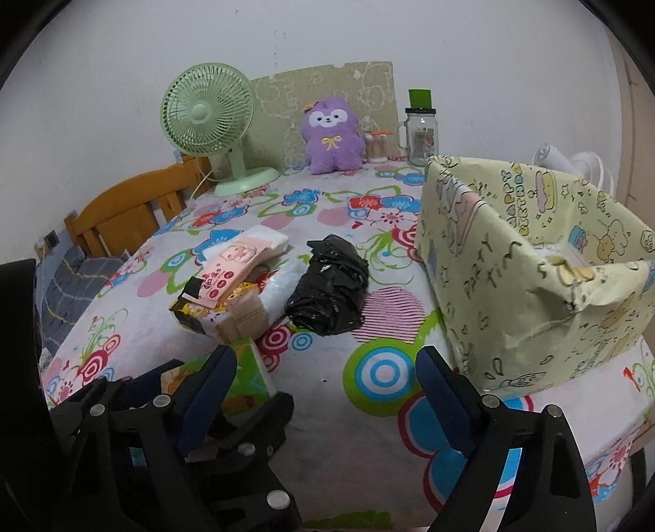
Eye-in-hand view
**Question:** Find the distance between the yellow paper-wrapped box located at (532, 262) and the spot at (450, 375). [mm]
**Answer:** It's about 52 millimeters.

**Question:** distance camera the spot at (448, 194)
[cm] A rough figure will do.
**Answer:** Around 13 centimeters.

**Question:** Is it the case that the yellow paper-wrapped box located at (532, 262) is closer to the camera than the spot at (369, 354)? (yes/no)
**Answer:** Yes

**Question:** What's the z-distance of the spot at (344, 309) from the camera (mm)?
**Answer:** Approximately 166 millimeters.

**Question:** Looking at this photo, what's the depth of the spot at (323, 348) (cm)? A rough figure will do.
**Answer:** Its depth is about 17 centimeters.

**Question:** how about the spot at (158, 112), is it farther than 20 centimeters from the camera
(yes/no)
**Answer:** Yes

